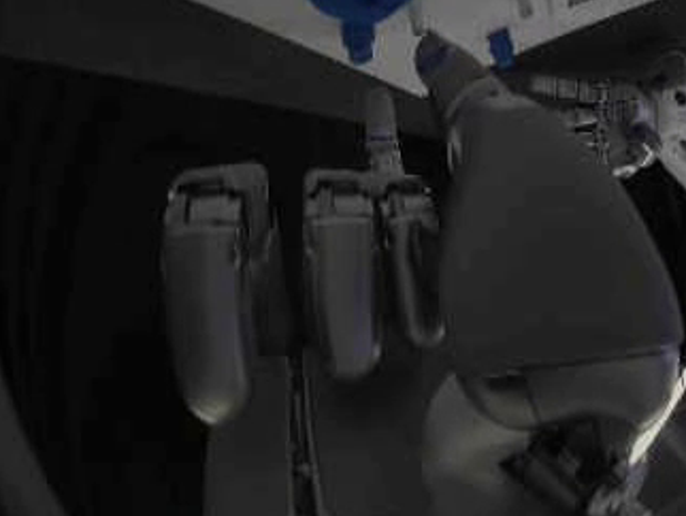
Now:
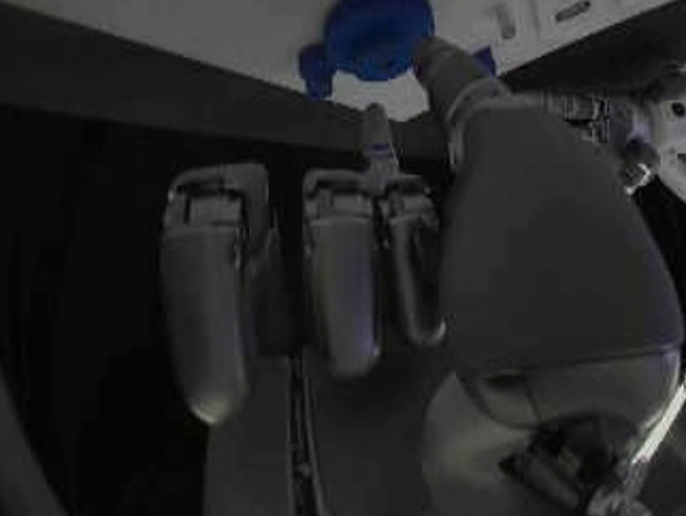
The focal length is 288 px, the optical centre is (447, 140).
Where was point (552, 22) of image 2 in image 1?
[565, 6]
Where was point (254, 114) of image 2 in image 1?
[287, 80]
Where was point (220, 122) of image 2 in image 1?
[254, 87]
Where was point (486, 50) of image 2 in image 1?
[503, 30]
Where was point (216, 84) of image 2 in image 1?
[258, 48]
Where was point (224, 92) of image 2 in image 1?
[264, 57]
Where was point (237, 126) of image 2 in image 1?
[269, 92]
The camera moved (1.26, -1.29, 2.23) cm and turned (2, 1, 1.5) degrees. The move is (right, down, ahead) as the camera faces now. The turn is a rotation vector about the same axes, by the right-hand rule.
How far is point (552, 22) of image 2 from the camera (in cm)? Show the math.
Same point in image 1: (565, 6)
Lens distortion: too large to triangulate
Depth ≈ 19.1 cm
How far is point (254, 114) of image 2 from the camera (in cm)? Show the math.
Same point in image 1: (287, 80)
Lens distortion: too large to triangulate
Depth ≈ 20.2 cm
